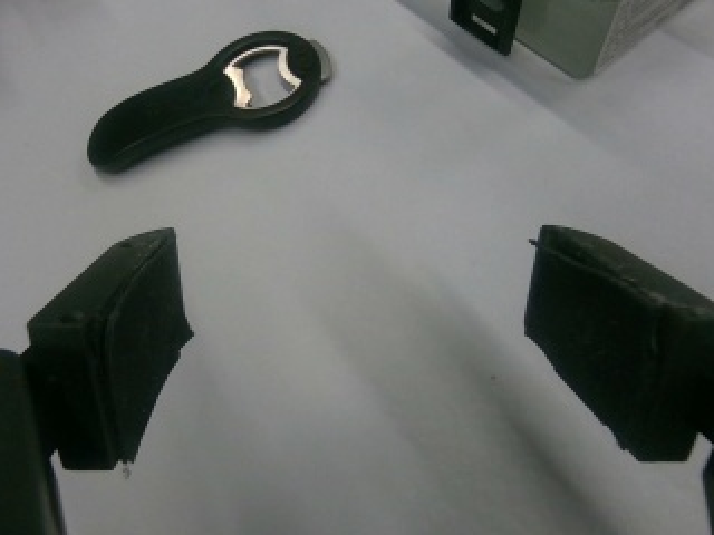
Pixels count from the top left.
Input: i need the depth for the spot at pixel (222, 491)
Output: 126 mm
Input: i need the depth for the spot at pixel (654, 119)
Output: 154 mm
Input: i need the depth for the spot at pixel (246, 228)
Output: 162 mm
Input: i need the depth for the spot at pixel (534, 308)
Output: 99 mm
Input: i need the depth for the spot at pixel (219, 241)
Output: 162 mm
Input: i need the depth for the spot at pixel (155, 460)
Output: 133 mm
